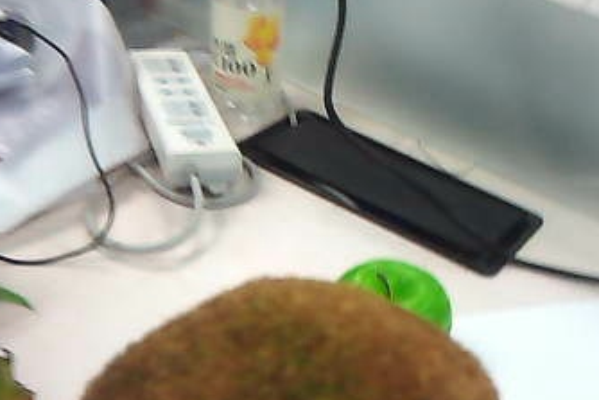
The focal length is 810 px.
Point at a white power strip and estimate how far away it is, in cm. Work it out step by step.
Location: (190, 142)
Endpoints: (147, 133), (216, 109)
Span in pixels = √((216 - 147)² + (133 - 109)²) = 73 px
Real span ≈ 6.0 cm
Distance = focal length × real span / span in pixels = 810 × 6.0 / 73 = 66.6 cm
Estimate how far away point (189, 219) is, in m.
0.632
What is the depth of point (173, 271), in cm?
58.3
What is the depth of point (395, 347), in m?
0.084
